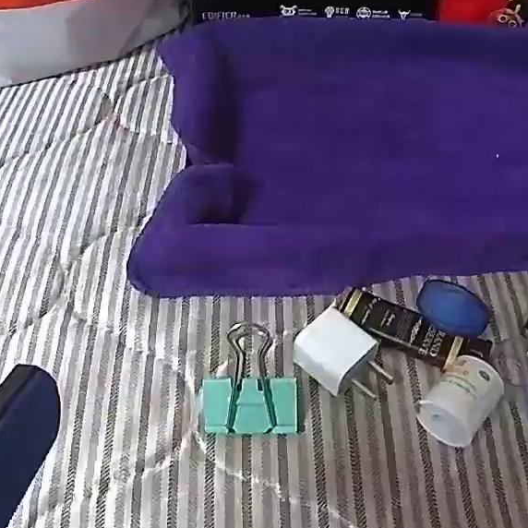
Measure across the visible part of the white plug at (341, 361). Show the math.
Actual span ≈ 3.0 cm
Opposite edges: (322, 385), (365, 332)
Span in pixels = √((365 − 322)² + (385 − 332)²) = 68 px
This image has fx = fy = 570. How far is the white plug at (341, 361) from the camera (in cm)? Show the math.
Depth = focal length × actual span ÷ span in pixels = 570 × 3.0 ÷ 68 = 25.1 cm
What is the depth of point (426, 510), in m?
0.214
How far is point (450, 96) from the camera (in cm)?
40.1
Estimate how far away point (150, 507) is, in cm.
21.1
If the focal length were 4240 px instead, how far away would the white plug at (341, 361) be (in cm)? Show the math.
Depth = focal length × actual span ÷ span in pixels = 4240 × 3.0 ÷ 68 = 187.1 cm
